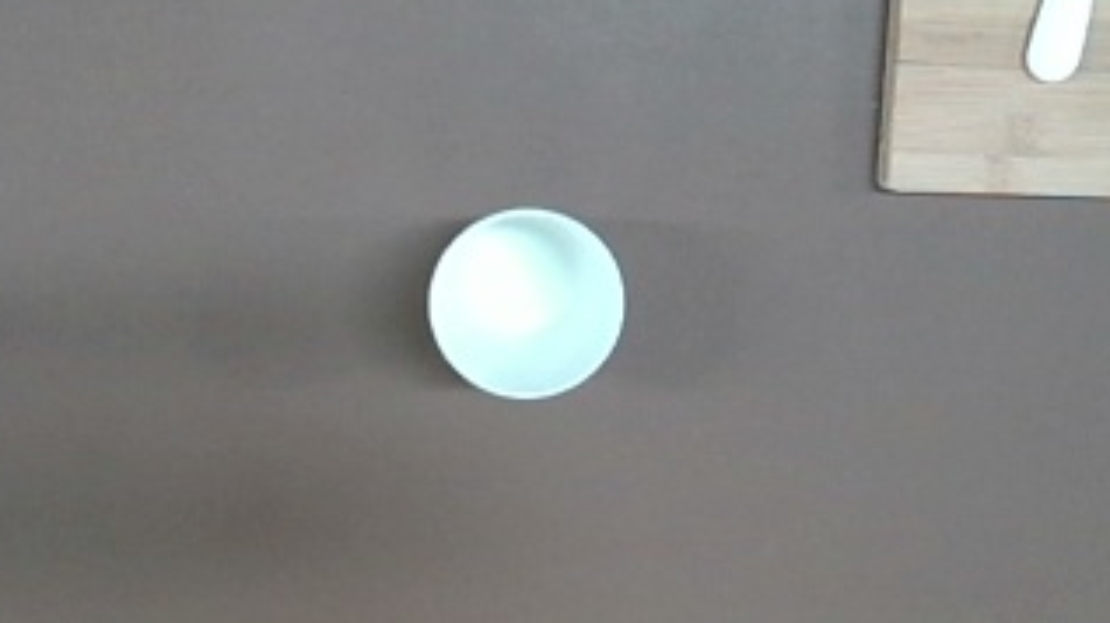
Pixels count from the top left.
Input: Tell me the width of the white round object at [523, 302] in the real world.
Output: 3.0 inches
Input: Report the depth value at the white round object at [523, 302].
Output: 21.5 inches
